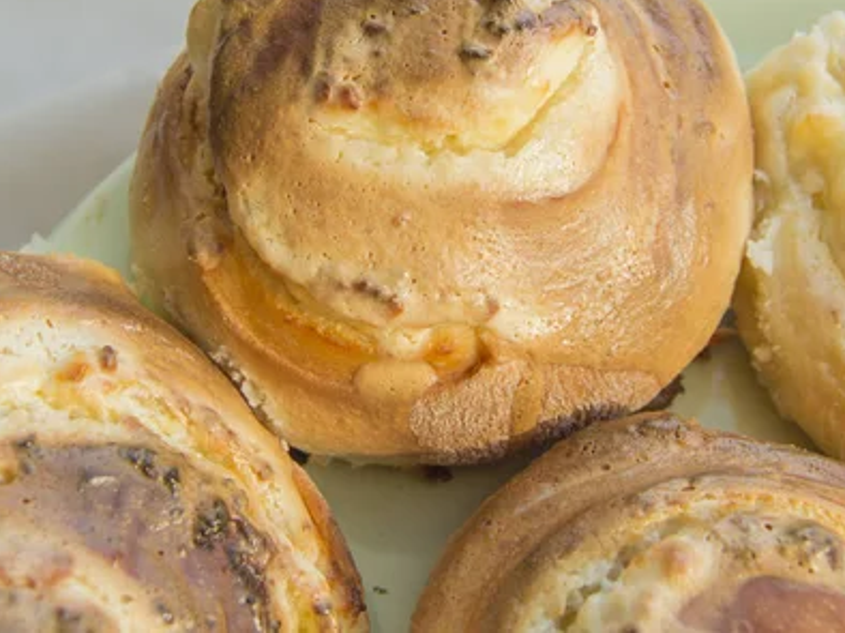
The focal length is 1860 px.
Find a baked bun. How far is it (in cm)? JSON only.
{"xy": [445, 179], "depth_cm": 25.1}
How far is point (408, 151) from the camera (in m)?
0.25
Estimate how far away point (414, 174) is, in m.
0.25
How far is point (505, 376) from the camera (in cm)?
26.1
